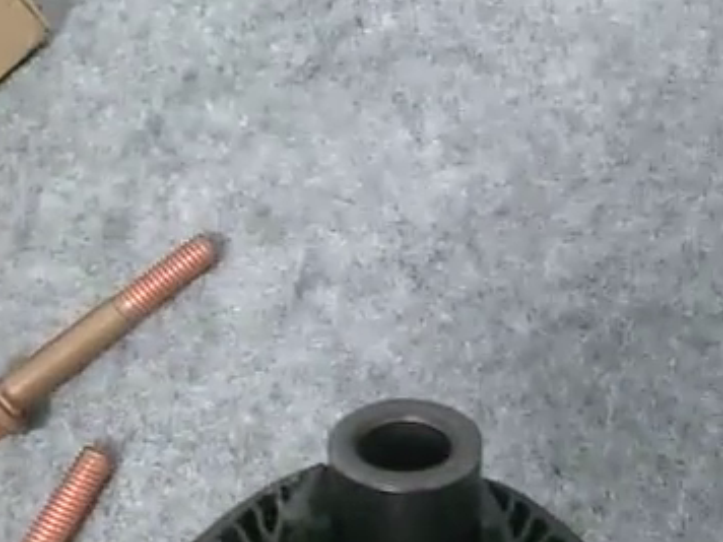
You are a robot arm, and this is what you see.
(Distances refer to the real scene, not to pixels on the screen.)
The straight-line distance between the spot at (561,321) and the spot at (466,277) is 2.8 cm.
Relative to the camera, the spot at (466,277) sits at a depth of 23.9 cm.
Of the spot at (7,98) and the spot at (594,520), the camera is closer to the spot at (594,520).
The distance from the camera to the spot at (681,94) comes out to 24.7 cm.
